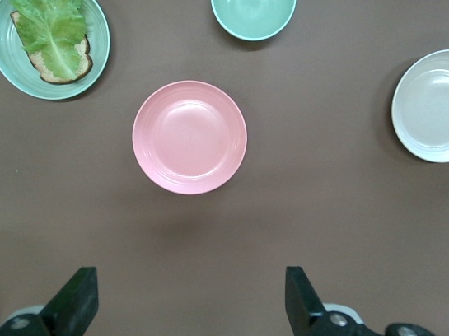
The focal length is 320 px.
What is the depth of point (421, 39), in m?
0.562
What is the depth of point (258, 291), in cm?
61.5
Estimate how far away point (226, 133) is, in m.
0.572
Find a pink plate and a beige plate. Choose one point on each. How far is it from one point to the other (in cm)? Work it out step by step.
Pink plate: pixel (189, 137), depth: about 57.5 cm
Beige plate: pixel (437, 105), depth: about 57.3 cm
Difference in the image plane: about 45.1 cm
Depth difference = 57.5 - 57.3 = 0.2 cm
Straight-line distance = sqrt(difference in the image plane^2 + depth difference^2) = sqrt(45.1^2 + 0.2^2) = 45.1 cm
